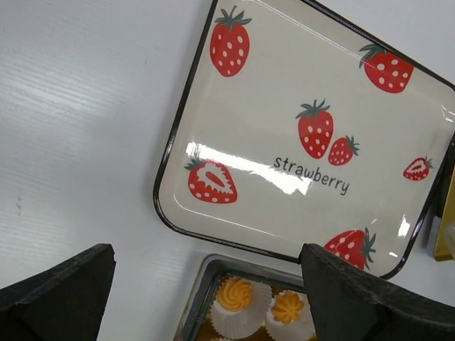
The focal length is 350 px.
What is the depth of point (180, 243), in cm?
37.6
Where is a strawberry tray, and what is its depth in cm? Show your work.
Location: (312, 133)
Opposite edges: (276, 256), (350, 23)
Size in pixels = √((350 - 276)² + (256 - 23)²) = 244 px
Real size ≈ 27.0 cm
Distance = focal length · real size / size in pixels = 350 · 27.0 / 244 = 38.7 cm
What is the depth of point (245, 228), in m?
0.392
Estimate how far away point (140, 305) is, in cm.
37.9
